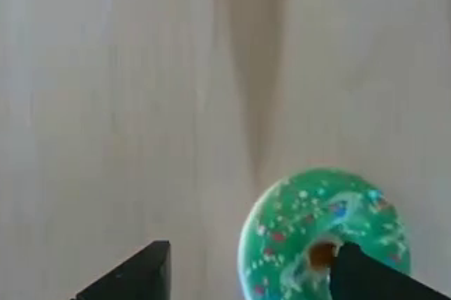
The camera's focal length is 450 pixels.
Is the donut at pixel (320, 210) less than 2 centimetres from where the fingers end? No.
